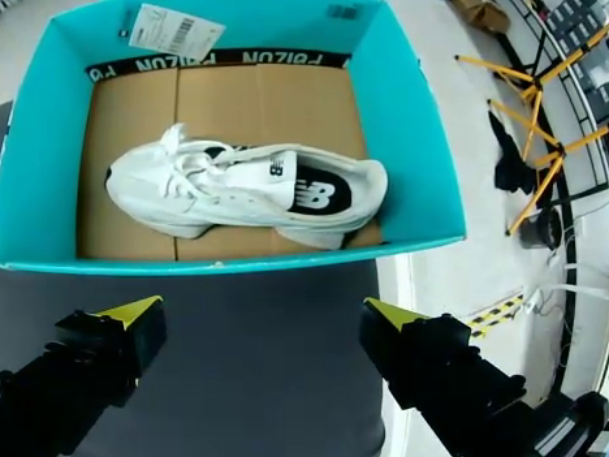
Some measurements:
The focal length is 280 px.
The real-world distance between pixel column 454, row 225 and pixel column 95, row 158 is approximately forty-two centimetres.
The white paper tag located at column 173, row 29 is at a depth of twenty-four centimetres.
The distance from the white paper tag located at column 173, row 29 to pixel column 281, row 361 is forty-three centimetres.
Relative to the camera, the teal shoebox located at column 419, row 120 sits at a depth of twenty-four centimetres.
The distance between the lens and pixel column 404, row 292 is thirty-eight centimetres.
The distance between the lens and pixel column 95, row 158 is twenty-eight centimetres.
